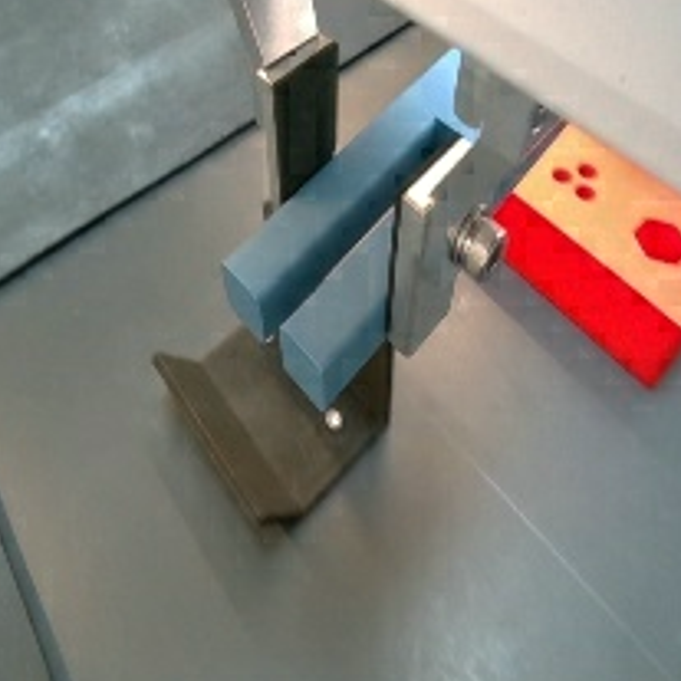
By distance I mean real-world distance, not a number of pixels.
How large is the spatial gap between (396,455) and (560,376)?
0.127m

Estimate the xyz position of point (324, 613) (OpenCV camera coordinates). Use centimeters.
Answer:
(-0.9, 11.7, 28.9)

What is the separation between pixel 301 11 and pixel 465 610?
248 millimetres

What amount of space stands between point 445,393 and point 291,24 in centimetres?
25.6

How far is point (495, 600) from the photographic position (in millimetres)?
290

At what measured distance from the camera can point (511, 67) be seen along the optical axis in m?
0.073

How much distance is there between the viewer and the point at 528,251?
15.56 inches

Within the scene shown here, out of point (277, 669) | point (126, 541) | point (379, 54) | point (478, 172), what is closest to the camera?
point (478, 172)

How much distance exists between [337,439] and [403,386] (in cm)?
5.9

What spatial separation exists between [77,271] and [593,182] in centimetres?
41.7

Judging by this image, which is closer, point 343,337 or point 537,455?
point 343,337

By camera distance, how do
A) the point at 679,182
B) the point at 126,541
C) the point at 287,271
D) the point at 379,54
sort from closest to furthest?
1. the point at 679,182
2. the point at 287,271
3. the point at 126,541
4. the point at 379,54

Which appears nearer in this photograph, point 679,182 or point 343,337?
point 679,182

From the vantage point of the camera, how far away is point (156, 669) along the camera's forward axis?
27.7 cm

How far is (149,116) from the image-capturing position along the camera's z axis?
0.476 metres

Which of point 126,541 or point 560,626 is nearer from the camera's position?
point 560,626

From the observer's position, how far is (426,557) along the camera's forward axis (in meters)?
0.303

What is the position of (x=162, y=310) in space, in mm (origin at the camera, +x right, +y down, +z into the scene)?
(-141, -17, 406)

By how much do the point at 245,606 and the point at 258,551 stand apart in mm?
26

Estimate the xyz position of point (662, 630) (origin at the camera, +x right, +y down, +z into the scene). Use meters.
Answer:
(0.177, 0.119, 0.279)

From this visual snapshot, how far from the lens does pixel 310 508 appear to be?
32.0 cm

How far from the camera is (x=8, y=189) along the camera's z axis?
1.399 feet

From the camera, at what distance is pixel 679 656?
0.892ft
